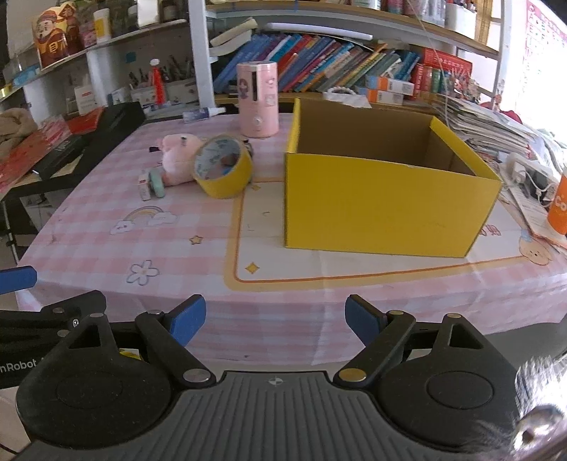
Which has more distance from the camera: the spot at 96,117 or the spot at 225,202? The spot at 96,117
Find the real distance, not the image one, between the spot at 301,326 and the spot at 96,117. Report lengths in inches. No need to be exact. Around 32 inches
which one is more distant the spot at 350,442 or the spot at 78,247 The spot at 78,247
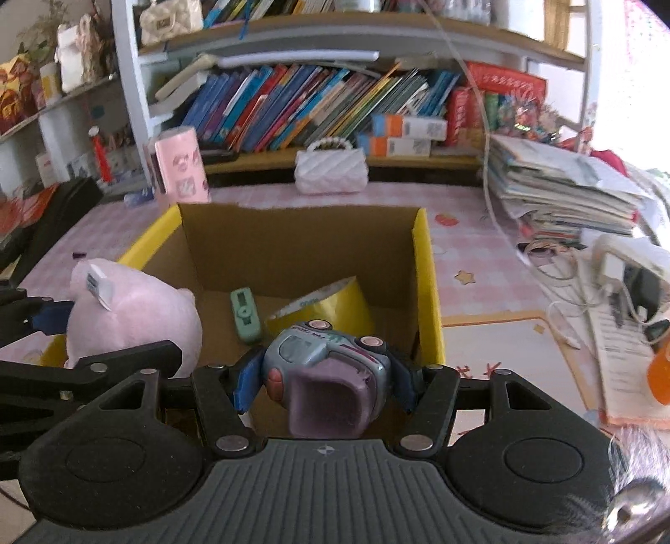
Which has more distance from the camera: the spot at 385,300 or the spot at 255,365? The spot at 385,300
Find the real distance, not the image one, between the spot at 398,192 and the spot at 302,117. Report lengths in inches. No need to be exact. Around 10 inches
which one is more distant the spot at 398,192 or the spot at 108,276 The spot at 398,192
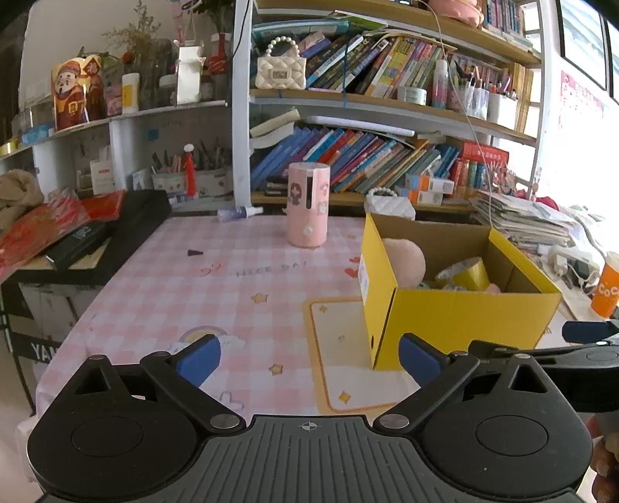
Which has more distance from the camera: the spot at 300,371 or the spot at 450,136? The spot at 450,136
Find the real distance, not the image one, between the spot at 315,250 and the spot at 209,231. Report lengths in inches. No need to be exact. Around 10 inches
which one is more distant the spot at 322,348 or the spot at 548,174 The spot at 548,174
